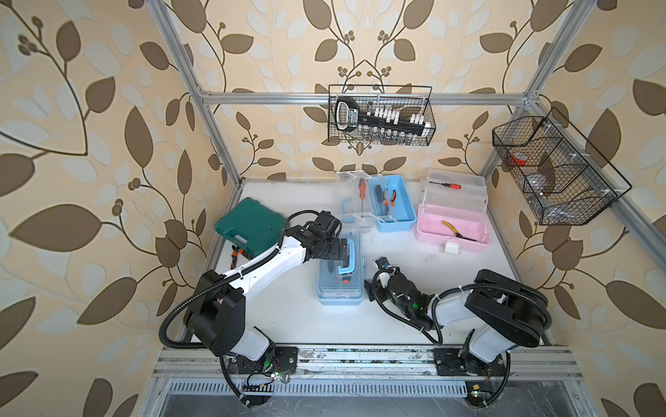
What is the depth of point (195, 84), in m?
0.893
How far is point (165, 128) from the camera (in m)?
0.783
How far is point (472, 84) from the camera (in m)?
0.909
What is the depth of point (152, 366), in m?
0.745
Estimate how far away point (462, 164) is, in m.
1.188
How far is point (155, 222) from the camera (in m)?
0.740
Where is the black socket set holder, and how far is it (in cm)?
(349, 117), 88.0 cm
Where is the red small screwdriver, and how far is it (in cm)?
(456, 186), 104.2 cm
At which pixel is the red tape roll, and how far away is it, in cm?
(520, 158), 82.0 cm
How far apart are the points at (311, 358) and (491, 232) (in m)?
0.833
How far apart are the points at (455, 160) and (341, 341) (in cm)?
89.8
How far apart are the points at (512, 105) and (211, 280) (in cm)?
113.1
